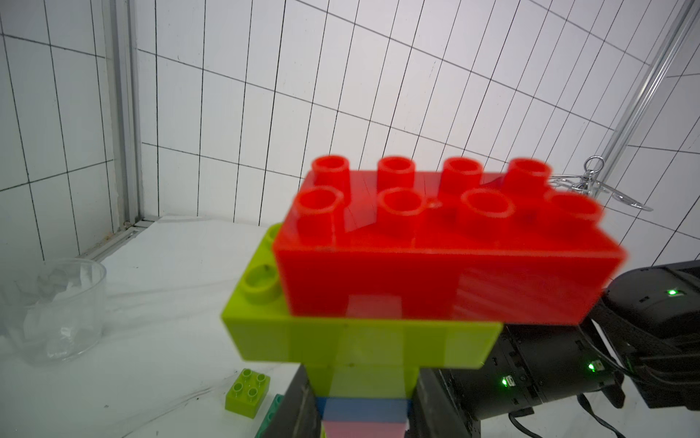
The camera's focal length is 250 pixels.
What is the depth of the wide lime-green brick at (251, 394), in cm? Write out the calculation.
Real span ≈ 3.2 cm
Edges: (233, 385), (262, 400)
Span in the image = sqrt((262 - 233)^2 + (400 - 385)^2) = 33 px
Depth = focal length * real span / span in the image = 250 * 3.2 / 33 = 24.2 cm
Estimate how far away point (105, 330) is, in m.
0.27
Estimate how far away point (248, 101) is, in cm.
51.0
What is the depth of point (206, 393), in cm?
24.7
